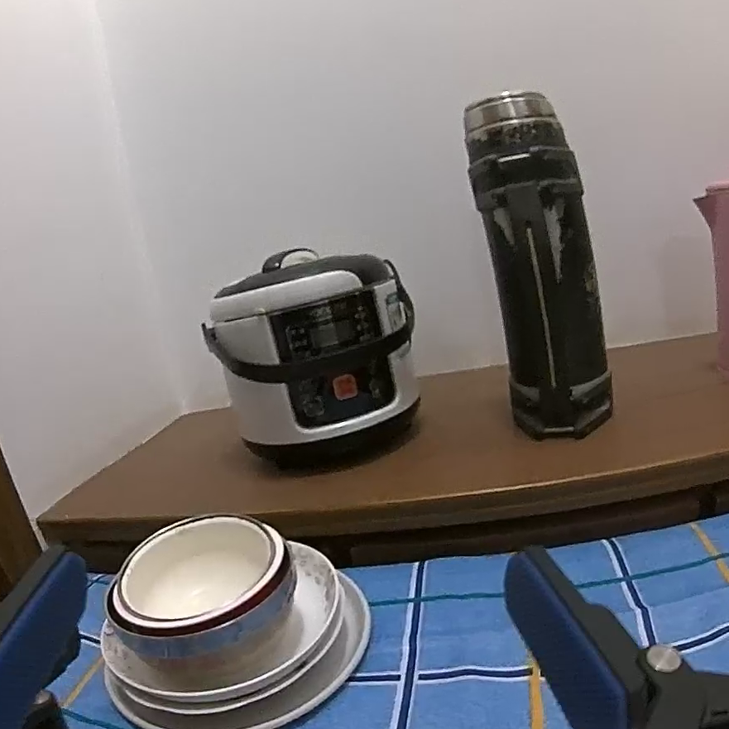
The width of the rice cooker is 202 mm.
The estimated depth of the rice cooker from the camera is 473 mm.
The direct distance between the tall black flask at x=546, y=272 and the rice cooker at x=320, y=371 works out to 226 mm.
